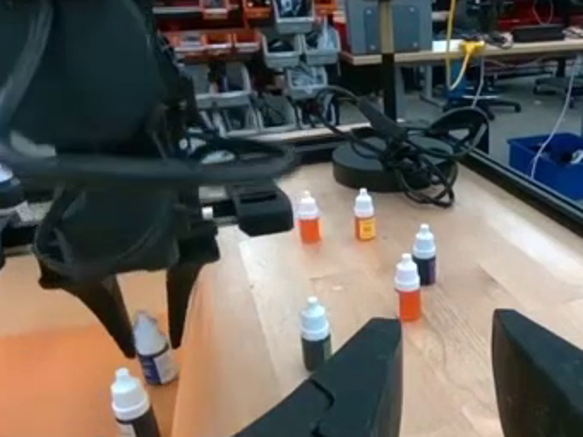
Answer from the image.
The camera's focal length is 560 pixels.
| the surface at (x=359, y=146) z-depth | 68.6 cm |
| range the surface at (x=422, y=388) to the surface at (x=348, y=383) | 26.7 cm |
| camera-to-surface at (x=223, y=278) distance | 48.0 cm |
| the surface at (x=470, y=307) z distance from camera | 39.2 cm |
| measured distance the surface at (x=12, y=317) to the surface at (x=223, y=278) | 15.2 cm |
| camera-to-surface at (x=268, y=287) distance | 45.8 cm |
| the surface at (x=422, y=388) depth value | 31.7 cm |
